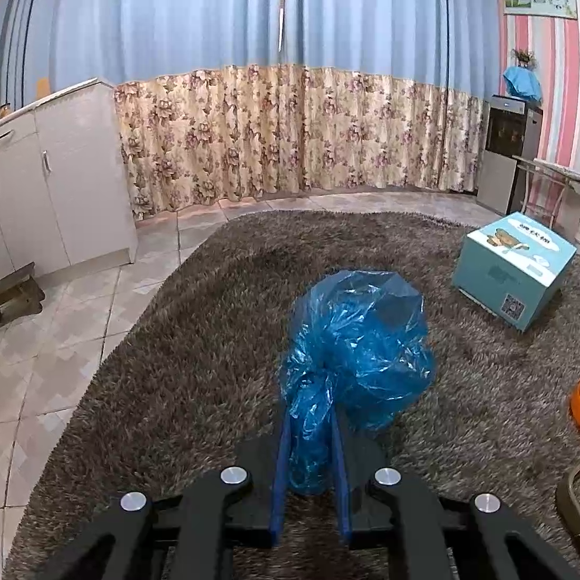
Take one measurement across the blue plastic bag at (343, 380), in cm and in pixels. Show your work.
True size ≈ 5.8 cm
Edge pixels: (281, 386), (432, 372)
Size in pixels = √((432 − 281)² + (386 − 372)²) = 152 px
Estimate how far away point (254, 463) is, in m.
0.083
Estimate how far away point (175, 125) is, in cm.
152.4
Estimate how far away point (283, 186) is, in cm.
203.6
